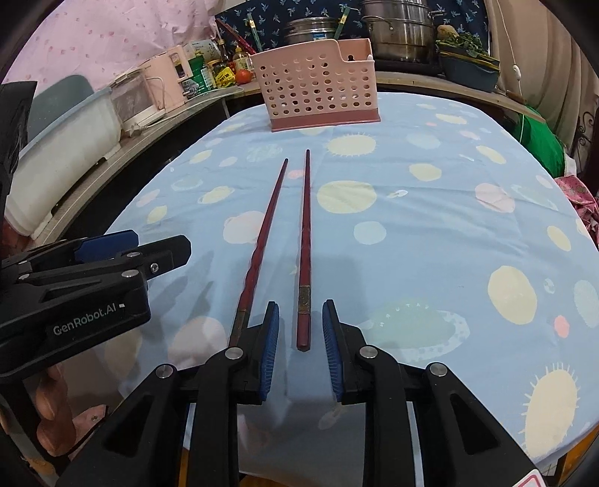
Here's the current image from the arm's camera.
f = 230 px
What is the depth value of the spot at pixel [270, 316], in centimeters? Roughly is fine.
around 11 cm
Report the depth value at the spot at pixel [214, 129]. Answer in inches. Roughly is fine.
around 19 in
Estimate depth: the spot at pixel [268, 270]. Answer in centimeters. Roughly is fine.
around 16 cm
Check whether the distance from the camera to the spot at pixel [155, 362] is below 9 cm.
no
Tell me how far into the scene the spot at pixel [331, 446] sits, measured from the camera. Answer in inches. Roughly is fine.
around 3 in
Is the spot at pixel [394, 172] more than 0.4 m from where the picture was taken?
no
